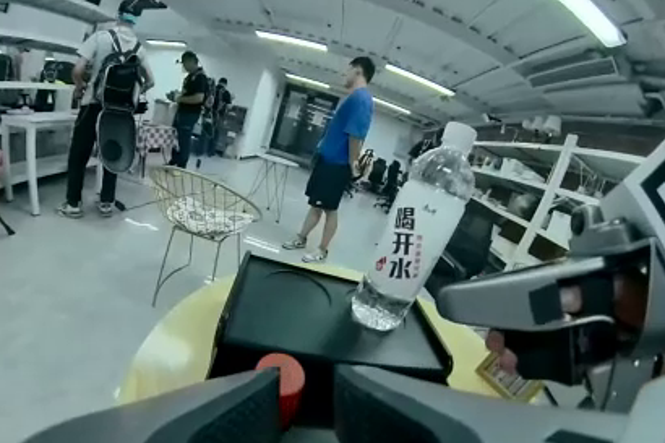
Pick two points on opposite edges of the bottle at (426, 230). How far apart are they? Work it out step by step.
Actual span ~ 6.0 cm
Endpoints: (389, 213), (448, 241)
Span in pixels = sqrt((448 - 389)**2 + (241 - 213)**2) = 65 px
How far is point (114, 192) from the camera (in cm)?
172.3
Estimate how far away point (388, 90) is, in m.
4.395
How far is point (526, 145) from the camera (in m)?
2.118
